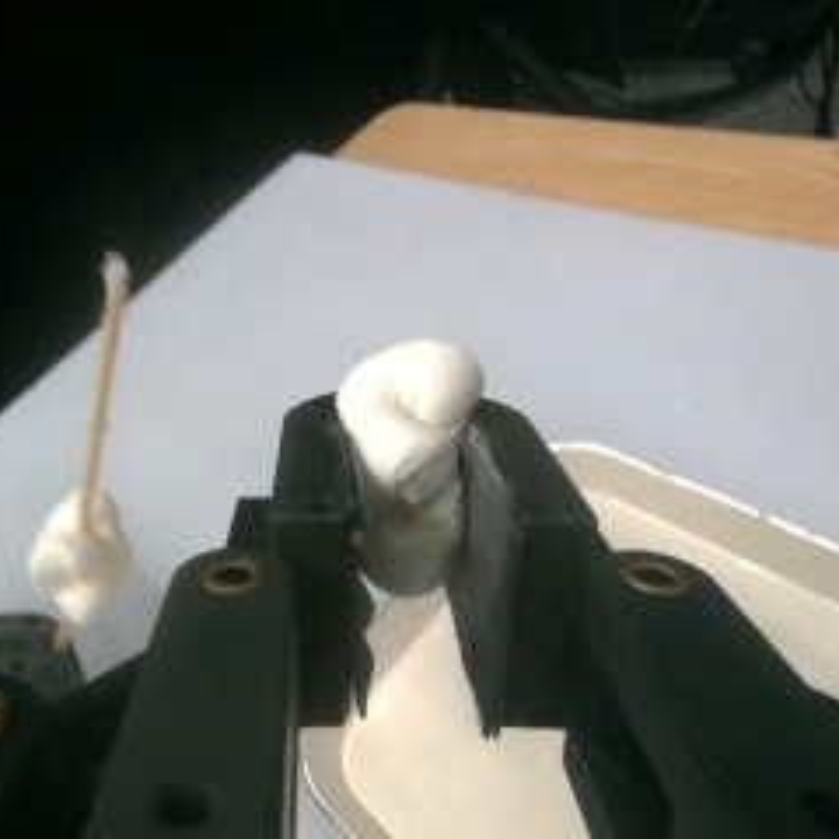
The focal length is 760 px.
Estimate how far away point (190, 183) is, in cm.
101.6
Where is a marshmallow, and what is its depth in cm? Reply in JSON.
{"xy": [410, 393], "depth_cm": 10.2}
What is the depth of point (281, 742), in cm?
5.3
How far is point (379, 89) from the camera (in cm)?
124.7
